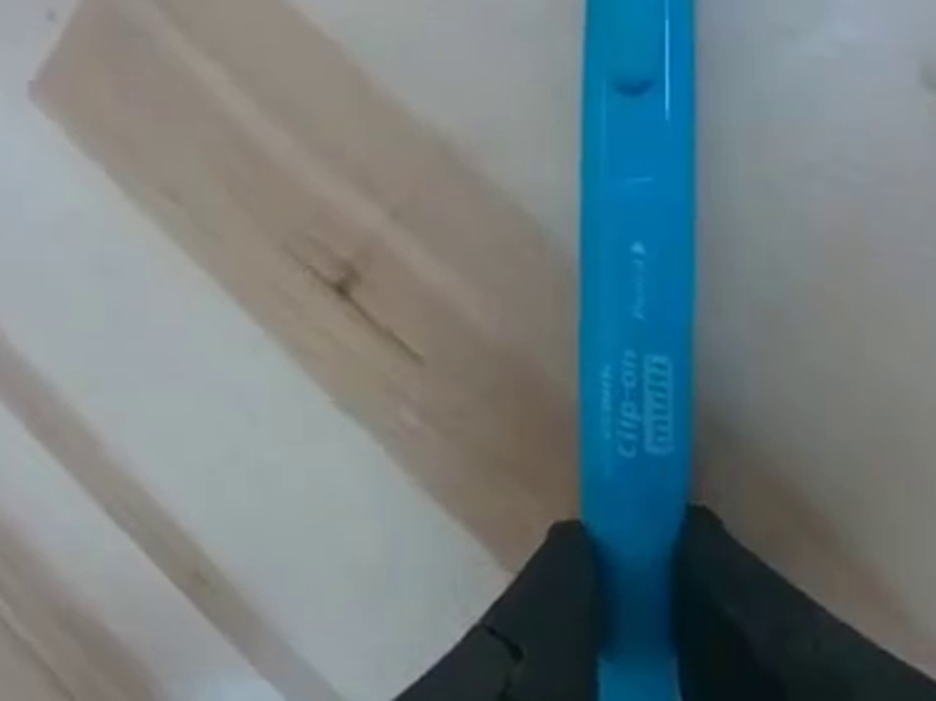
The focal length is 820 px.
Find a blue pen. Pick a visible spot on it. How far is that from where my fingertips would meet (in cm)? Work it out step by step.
Where the fingertips would meet: at (627, 553), depth ≈ 10.9 cm
Blue pen: at (636, 163), depth ≈ 8.9 cm
Ahead = object depth − fingertip depth = 8.9 − 10.9 = -2.0 cm
Right of the fingertips ≈ -0.1 cm
Down from the fingertips ≈ -4.6 cm
Distance = √(ahead² + right² + down²) = √((-2.0)² + (-0.1)² + (-4.6)²) = 5.0 cm
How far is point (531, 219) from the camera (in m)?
0.099
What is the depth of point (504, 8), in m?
0.095
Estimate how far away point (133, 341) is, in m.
0.115
